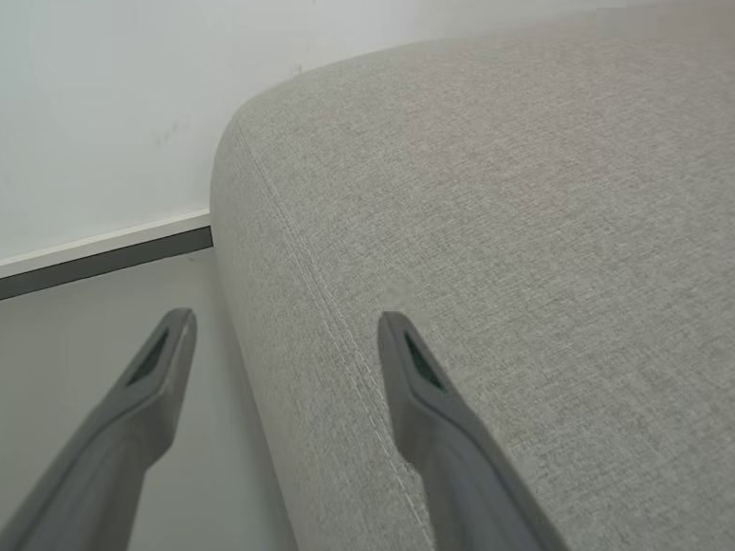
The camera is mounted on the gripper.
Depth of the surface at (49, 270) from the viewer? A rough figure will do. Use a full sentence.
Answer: From the lens, the surface at (49, 270) is about 25 in away.
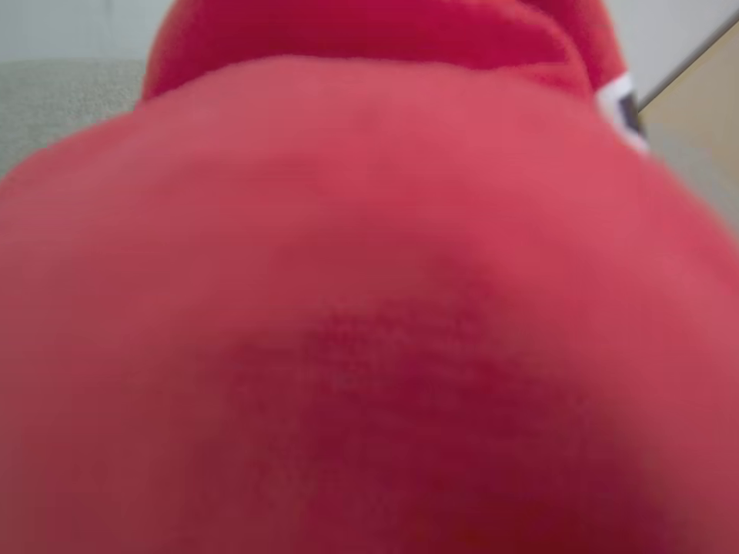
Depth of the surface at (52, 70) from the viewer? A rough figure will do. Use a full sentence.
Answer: From the lens, the surface at (52, 70) is about 7 in away.
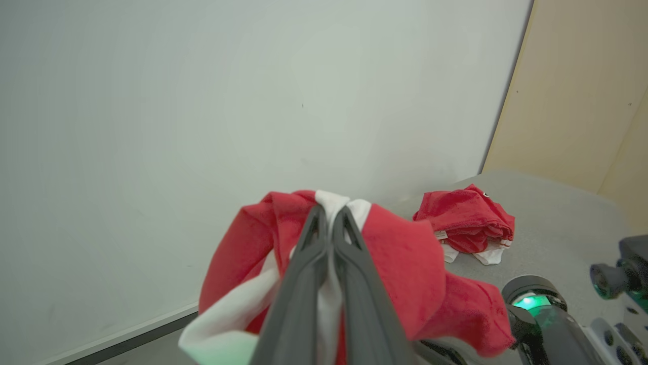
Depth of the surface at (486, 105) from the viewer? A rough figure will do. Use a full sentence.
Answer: From the lens, the surface at (486, 105) is about 53 in away.
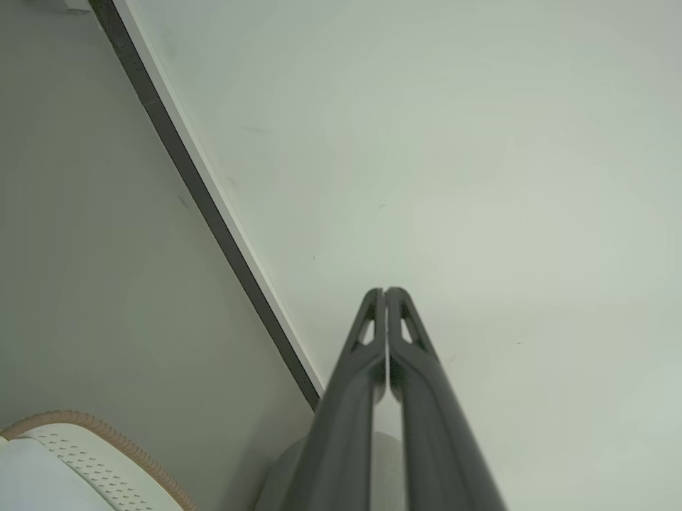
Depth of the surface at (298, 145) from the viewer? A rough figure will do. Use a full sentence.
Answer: From the lens, the surface at (298, 145) is about 26 in away.
